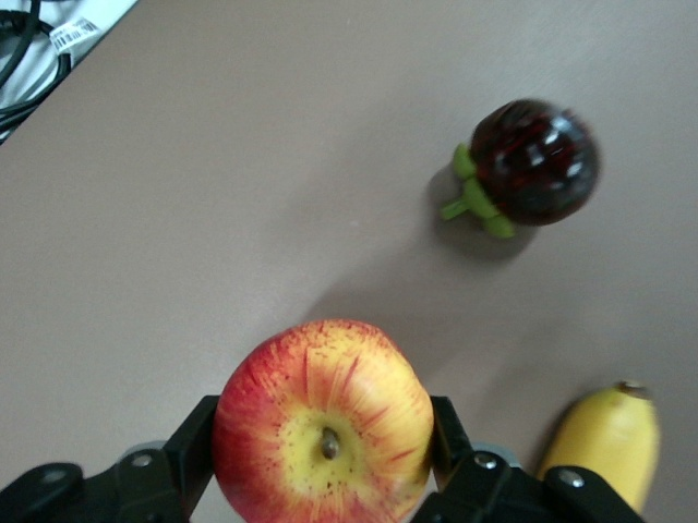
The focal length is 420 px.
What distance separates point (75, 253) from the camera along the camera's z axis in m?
0.24

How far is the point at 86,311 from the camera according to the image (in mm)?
239

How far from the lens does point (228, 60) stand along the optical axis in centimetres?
24.5

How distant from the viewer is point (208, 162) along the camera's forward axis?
0.24 m

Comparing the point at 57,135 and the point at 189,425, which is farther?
the point at 57,135

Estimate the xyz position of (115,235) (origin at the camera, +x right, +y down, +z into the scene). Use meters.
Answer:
(-0.136, -0.017, 0.241)

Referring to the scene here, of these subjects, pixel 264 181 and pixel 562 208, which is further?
pixel 264 181

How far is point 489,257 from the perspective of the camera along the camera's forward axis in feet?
0.77

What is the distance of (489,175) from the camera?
0.20 m

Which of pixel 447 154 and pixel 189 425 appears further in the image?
pixel 447 154

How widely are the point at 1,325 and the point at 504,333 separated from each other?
0.28 metres

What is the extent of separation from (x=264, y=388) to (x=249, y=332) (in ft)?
0.38

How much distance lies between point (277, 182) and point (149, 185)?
0.242ft

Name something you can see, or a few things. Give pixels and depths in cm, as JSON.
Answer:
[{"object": "apple", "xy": [322, 432], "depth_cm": 12.5}]

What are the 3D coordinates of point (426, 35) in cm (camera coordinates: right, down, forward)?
(4.3, -13.3, 24.2)

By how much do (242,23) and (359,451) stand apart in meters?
0.24

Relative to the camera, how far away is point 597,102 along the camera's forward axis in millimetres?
238

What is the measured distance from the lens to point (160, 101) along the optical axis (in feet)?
0.80
